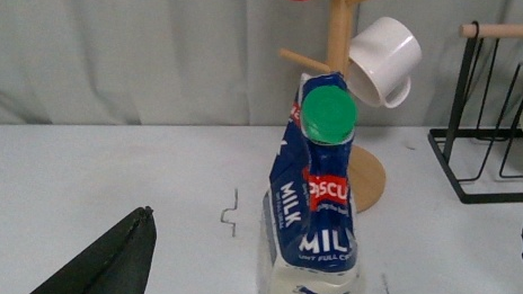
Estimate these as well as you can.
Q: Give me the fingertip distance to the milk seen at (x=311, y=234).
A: 16.3 cm.
